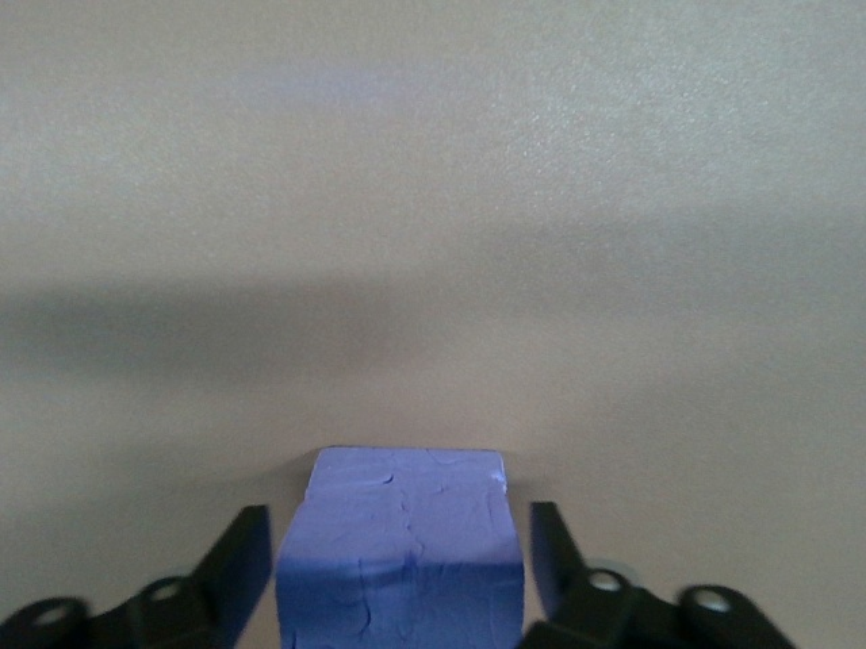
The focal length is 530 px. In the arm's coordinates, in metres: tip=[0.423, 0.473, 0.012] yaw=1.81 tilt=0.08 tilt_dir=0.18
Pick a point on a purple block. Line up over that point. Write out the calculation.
Purple block: at (399, 542)
Spot straight below the gripper: (401, 517)
Offset right in the image ≈ 0.001 m
Offset up in the image ≈ 0.014 m (measured parallel to the ground, though from here the point appears below the landing spot)
Image right, in the arm's axes = (cos(yaw), sin(yaw)) = (cos(1.81), sin(1.81)) = (-0.237, 0.972)
Image up, in the arm's axes = (-sin(yaw), cos(yaw)) = (-0.972, -0.237)
Move = offset right × image right + offset up × image up = 0.001 × (-0.237, 0.972) + 0.014 × (-0.972, -0.237) = (-0.014, -0.002) m
Goal = tip + move = (0.423, 0.473) + (-0.014, -0.002) = (0.409, 0.471) m
Distance to move = √((-0.014)² + (-0.002)²) = 0.014 m
Lined up before moving (within 0.02 m)? 0.014 < 0.02, so yes
